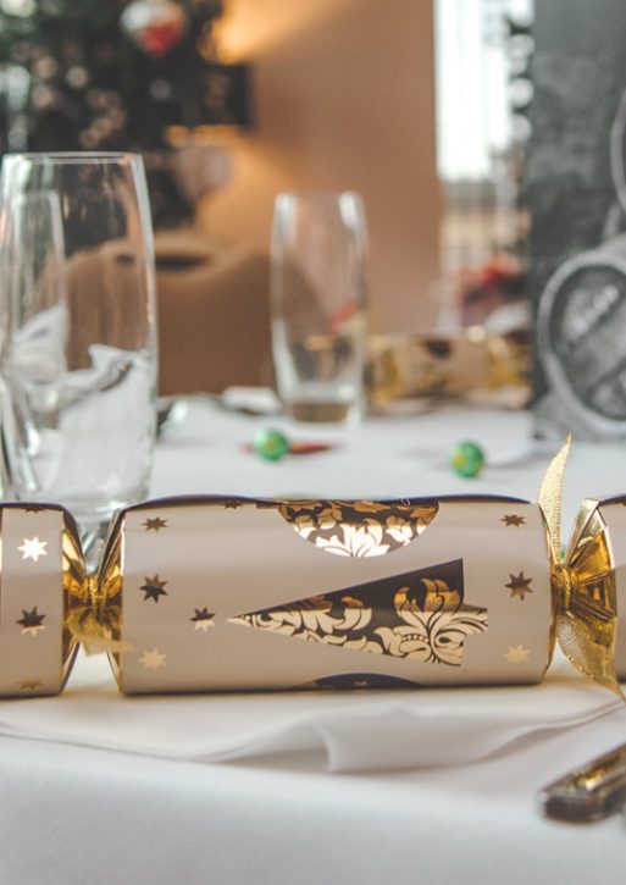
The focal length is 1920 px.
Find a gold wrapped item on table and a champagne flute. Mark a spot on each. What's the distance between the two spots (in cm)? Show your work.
Gold wrapped item on table: at (448, 369), depth ≈ 118.0 cm
Champagne flute: at (320, 304), depth ≈ 109.3 cm
Difference across the image ≈ 8.6 cm
Depth difference = 118.0 - 109.3 = 8.7 cm
Straight-line distance = sqrt(difference across the image^2 + depth difference^2) = sqrt(8.6^2 + 8.7^2) = 12.2 cm
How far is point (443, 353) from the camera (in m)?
1.170
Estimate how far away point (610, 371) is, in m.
0.932
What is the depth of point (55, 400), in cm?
76.9
